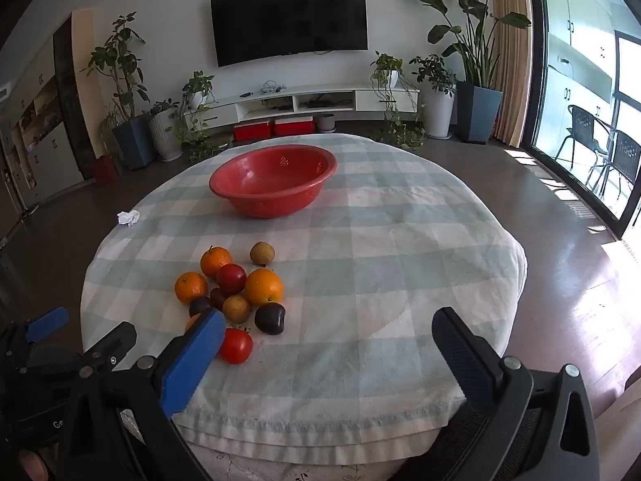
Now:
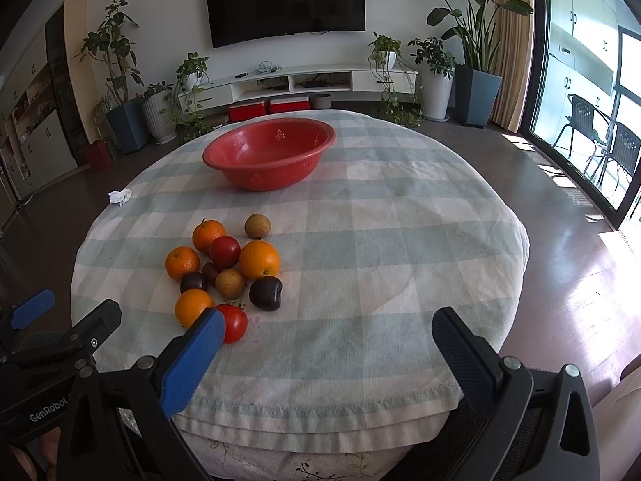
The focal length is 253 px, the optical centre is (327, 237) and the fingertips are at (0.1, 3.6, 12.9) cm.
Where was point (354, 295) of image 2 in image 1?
[353, 321]
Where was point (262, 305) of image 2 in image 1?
[266, 330]
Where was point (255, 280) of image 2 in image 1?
[260, 306]
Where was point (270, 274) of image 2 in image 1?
[274, 301]
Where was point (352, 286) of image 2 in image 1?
[350, 311]
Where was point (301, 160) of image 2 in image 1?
[303, 190]
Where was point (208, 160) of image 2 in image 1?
[214, 187]
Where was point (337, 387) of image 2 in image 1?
[335, 405]
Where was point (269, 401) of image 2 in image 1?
[272, 417]
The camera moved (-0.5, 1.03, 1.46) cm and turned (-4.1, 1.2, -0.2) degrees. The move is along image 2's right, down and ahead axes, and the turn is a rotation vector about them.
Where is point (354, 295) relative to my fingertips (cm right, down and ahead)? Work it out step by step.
Match in image 1: (353, 321)
Lens distortion: small
Without the rotation = (353, 321) rotated by (4.1, -1.2, 0.2) degrees = (347, 301)
Parallax in x = 347 - 354 = -7 px, too small to triangulate
Depth ≈ 21.0 cm
Right of the camera ≈ 2.3 cm
Down from the camera ≈ 5.0 cm
From the fingertips = (right, down, depth) - fingertips = (2.3, 5.0, 21.0) - (0.1, 3.6, 12.9) = (2.2, 1.4, 8.1) cm
Between the fingers? no
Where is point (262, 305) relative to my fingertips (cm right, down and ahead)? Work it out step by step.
Match in image 1: (266, 330)
Lens distortion: small
Without the rotation = (266, 330) rotated by (4.1, -1.2, 0.2) degrees = (262, 310)
Parallax in y = 310 - 305 = 5 px, too small to triangulate
Depth ≈ 19.5 cm
Right of the camera ≈ -5.3 cm
Down from the camera ≈ 5.6 cm
From the fingertips = (right, down, depth) - fingertips = (-5.3, 5.6, 19.5) - (0.1, 3.6, 12.9) = (-5.4, 2.0, 6.6) cm
Between the fingers? no
